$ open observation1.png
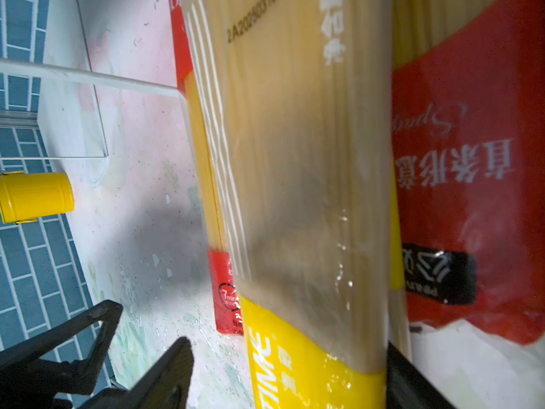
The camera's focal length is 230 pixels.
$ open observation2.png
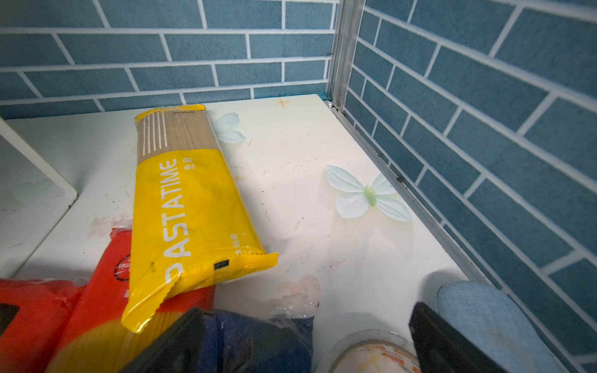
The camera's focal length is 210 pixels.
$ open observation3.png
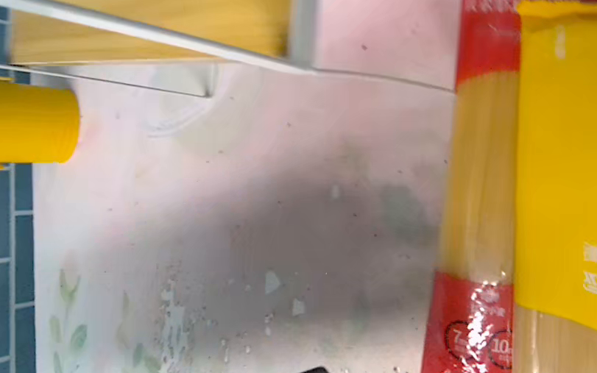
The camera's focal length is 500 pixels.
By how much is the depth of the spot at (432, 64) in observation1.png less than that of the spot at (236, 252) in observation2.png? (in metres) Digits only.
0.067

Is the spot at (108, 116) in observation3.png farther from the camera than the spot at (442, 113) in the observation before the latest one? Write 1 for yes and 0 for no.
1

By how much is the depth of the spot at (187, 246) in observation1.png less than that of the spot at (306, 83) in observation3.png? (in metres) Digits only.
0.157

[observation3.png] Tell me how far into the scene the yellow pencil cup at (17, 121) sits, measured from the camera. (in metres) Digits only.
0.658

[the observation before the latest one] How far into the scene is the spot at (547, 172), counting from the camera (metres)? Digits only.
0.183

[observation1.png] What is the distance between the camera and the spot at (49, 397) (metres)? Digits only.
0.163

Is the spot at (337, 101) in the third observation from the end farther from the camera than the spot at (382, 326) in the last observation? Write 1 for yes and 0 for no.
0

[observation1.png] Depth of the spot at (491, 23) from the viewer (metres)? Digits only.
0.070

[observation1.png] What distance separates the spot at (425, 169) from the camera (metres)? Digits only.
0.086

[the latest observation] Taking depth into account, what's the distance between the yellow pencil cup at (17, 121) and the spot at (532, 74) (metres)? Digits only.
0.612

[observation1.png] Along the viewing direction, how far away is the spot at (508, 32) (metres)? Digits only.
0.069

